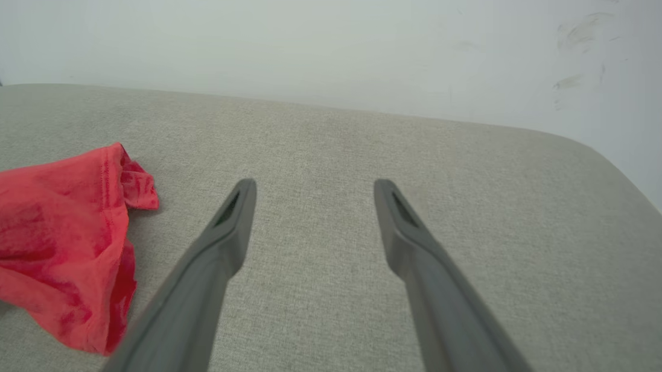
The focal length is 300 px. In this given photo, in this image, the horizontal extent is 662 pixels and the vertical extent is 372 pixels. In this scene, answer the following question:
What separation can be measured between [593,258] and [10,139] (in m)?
0.662

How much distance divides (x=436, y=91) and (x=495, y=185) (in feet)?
1.091

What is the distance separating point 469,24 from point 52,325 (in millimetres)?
661

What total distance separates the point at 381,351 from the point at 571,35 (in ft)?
2.013

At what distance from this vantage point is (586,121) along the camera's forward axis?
598 mm

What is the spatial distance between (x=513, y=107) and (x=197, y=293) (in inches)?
27.13

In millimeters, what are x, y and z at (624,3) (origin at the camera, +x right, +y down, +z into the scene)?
(480, -296, 465)

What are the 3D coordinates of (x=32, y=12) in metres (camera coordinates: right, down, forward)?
(-0.691, -0.402, 0.584)

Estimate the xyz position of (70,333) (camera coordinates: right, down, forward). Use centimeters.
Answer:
(-16.7, 9.6, 17.6)

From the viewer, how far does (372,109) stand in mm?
641

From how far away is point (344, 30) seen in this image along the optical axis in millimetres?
544

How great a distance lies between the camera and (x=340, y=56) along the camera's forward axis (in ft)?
1.890

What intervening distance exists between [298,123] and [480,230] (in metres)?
0.256

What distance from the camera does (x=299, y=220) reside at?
0.268 m

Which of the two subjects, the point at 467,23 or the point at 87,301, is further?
the point at 467,23

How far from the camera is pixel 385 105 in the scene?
631 mm

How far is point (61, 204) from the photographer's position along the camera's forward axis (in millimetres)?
201

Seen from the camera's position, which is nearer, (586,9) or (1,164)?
(1,164)

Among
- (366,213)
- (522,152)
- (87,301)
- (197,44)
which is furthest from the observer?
(197,44)

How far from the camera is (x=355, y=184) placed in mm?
309

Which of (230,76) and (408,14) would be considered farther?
(230,76)

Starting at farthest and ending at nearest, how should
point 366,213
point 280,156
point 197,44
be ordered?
1. point 197,44
2. point 280,156
3. point 366,213

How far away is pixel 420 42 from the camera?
0.544m
